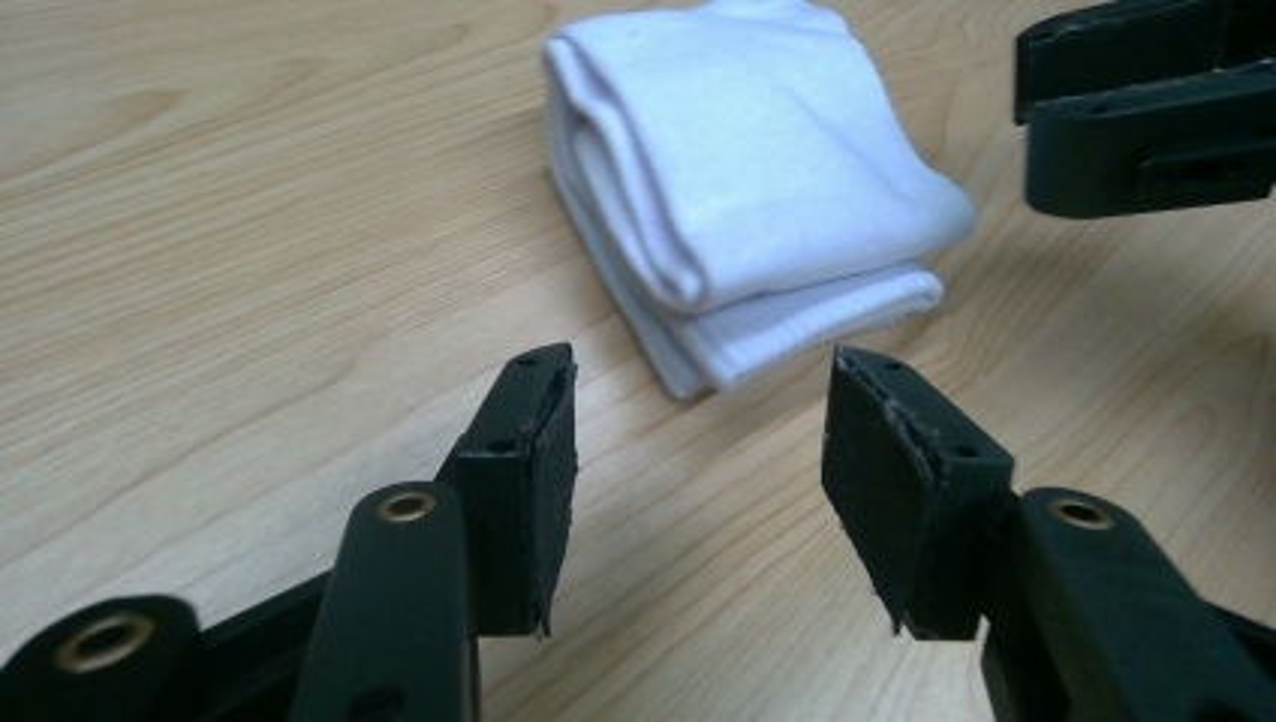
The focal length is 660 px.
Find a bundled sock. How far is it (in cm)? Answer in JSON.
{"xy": [759, 203], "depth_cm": 13.8}
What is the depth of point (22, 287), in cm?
12.9
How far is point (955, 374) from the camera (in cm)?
16.9
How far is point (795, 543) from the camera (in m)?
0.135
